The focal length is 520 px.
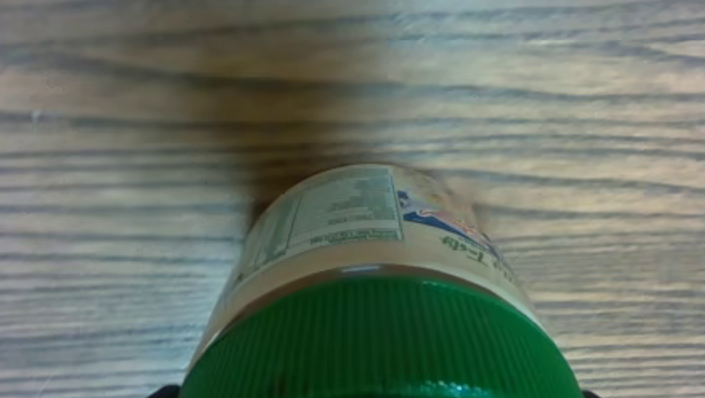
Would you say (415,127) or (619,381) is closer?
(415,127)

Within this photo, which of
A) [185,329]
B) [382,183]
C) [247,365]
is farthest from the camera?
[185,329]

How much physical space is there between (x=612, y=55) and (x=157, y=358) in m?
0.147

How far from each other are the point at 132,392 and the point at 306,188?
83 millimetres

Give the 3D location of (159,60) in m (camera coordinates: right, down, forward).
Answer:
(-0.044, -0.032, 0.123)

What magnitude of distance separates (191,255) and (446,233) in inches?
3.00

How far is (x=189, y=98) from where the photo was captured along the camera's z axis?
0.126 meters

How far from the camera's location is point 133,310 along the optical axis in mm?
142

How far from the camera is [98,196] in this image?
0.132 m

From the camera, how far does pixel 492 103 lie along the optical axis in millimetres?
132

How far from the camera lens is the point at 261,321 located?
0.072m

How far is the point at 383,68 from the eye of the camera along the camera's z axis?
0.127m

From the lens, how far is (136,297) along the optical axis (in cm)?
14.1

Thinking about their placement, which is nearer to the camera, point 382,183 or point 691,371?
point 382,183

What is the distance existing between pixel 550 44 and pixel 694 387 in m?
0.129

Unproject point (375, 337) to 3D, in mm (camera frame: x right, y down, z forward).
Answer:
(3, 17, 62)

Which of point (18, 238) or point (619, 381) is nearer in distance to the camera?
point (18, 238)

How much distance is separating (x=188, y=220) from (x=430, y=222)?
6.9 centimetres

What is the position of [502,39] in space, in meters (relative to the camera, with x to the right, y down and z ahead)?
(0.037, -0.039, 0.127)

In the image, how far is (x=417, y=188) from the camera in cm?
11.9

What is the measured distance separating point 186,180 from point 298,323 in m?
0.076

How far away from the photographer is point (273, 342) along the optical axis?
0.218ft

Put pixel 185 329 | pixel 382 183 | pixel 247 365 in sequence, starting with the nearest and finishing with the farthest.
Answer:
1. pixel 247 365
2. pixel 382 183
3. pixel 185 329
